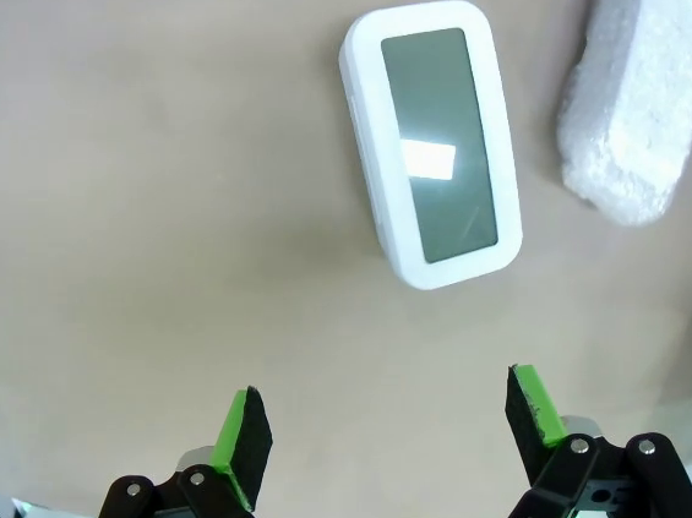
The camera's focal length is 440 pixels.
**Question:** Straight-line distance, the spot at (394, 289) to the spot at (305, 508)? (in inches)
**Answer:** 8.1

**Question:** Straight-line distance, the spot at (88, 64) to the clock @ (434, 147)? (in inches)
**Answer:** 7.6

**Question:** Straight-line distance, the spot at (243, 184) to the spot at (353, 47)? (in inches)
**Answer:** 3.9

